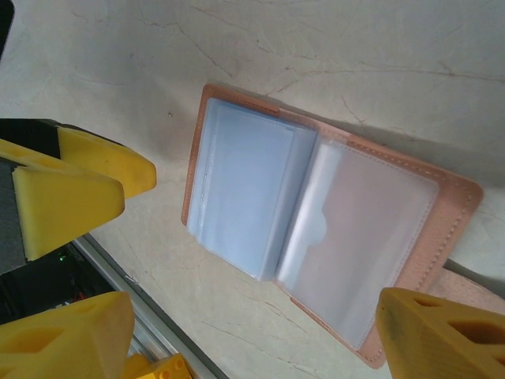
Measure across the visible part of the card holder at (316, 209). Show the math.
Actual size ≈ 16.4 cm
Opposite edges: (192, 148), (436, 281)
Size in the image = sqrt((436 - 192)^2 + (281 - 148)^2) = 278 px
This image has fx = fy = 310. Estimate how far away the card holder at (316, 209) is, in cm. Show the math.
Depth = focal length * actual size / size in the image = 310 * 16.4 / 278 = 18.3 cm
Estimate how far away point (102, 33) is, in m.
0.257
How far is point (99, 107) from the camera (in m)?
0.280
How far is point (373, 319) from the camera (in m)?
0.165
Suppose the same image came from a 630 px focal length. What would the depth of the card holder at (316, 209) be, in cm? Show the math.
Depth = focal length * actual size / size in the image = 630 * 16.4 / 278 = 37.2 cm
